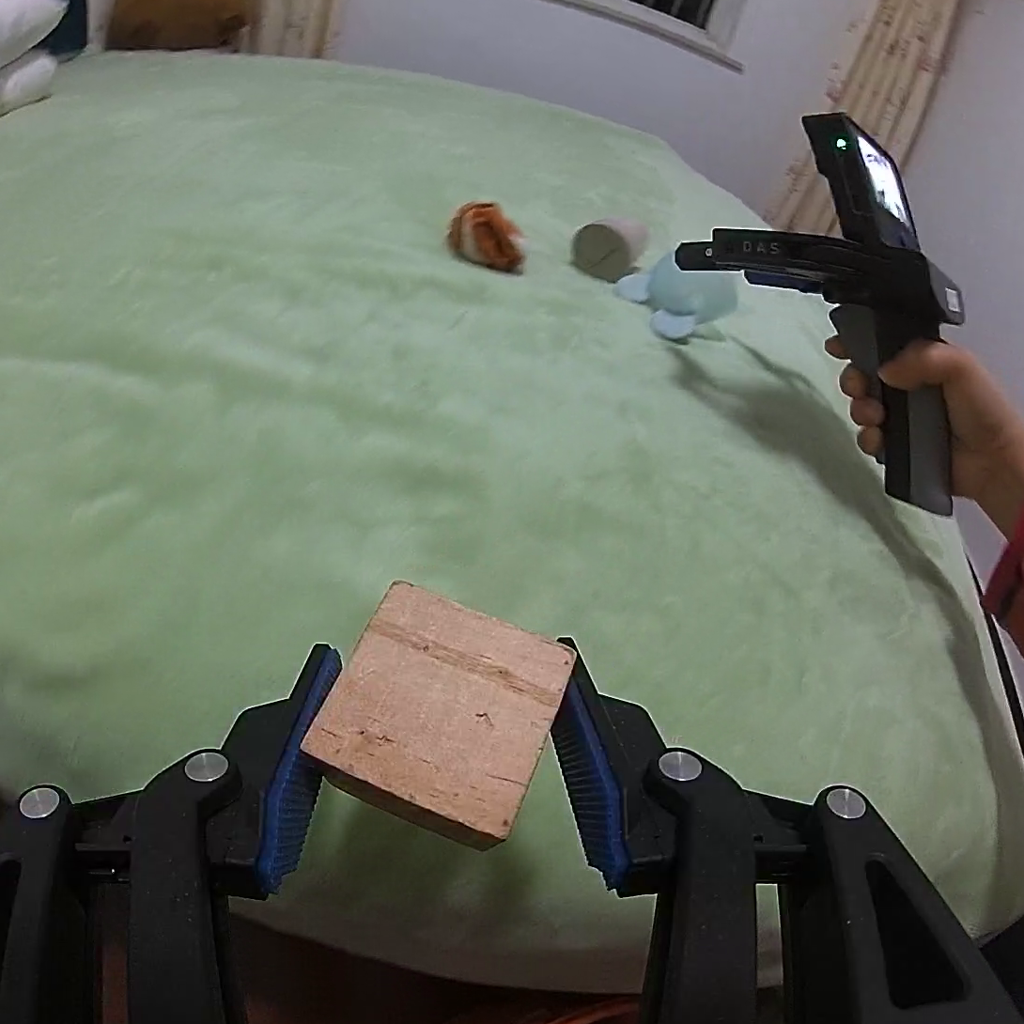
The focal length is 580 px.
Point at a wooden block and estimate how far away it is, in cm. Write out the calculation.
Location: (433, 724)
Edge pixels: (340, 675), (540, 755)
Size in pixels = sqrt((540 - 340)**2 + (755 - 675)**2) = 215 px
Physical size ~ 3.5 cm
Distance = focal length * physical size / size in pixels = 580 * 3.5 / 215 = 9.4 cm
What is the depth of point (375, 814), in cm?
14.4
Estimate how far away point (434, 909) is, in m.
0.139
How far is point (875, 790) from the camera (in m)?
0.160
